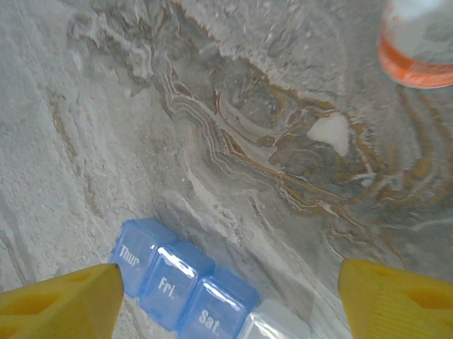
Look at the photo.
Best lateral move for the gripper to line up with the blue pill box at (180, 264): left.
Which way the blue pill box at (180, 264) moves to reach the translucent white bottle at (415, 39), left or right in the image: right.
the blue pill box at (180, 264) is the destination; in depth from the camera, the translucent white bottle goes farther
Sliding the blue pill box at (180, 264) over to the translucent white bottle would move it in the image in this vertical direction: up.
